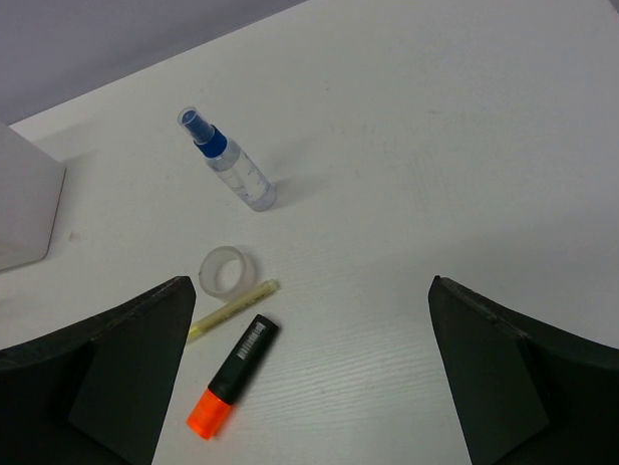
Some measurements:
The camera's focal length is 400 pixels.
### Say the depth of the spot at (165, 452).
~32.8 centimetres

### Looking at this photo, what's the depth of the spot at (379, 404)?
~28.8 centimetres

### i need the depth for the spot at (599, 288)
~27.0 centimetres

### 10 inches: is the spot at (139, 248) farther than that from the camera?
yep

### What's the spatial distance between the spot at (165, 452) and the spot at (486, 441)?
~31.1 centimetres

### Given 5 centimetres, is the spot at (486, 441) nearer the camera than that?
nope

